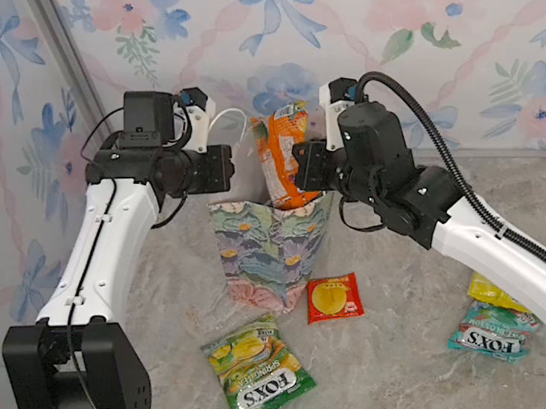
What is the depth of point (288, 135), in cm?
80.9
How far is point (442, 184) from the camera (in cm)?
60.9
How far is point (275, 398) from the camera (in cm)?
87.0
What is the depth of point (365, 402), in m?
0.886
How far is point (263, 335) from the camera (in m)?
0.920
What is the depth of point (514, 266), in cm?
55.0
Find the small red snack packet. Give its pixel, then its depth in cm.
(331, 299), 98.9 cm
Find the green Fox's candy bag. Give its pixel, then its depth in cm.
(261, 375), 88.3 cm
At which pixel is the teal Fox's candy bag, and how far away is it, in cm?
(503, 332), 91.9 cm
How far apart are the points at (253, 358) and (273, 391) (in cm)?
6.4
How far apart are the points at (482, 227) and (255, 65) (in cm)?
68.4
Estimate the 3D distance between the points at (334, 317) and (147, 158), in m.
0.478
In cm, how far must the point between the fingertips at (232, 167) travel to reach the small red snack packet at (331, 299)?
29.6
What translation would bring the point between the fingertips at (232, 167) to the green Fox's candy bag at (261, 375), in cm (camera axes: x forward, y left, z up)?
1.0, -4.4, -33.0
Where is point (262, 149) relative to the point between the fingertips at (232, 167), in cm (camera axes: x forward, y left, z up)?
-2.0, -5.1, 2.6
